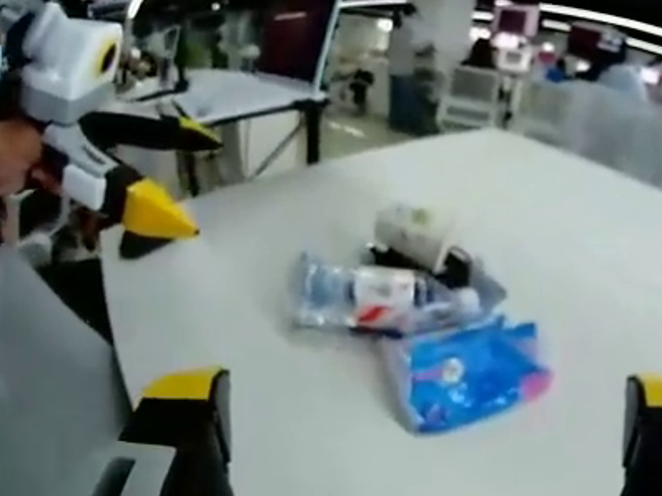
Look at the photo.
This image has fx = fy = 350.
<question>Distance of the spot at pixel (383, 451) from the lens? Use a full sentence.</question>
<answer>Seen from the camera, the spot at pixel (383, 451) lies at a depth of 235mm.</answer>
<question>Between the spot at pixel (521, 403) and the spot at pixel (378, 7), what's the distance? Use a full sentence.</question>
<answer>Taking depth into account, the spot at pixel (521, 403) and the spot at pixel (378, 7) are 5955mm apart.</answer>
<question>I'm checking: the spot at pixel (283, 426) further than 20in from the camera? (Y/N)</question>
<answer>N</answer>
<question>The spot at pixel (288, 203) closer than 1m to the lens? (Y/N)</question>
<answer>Y</answer>
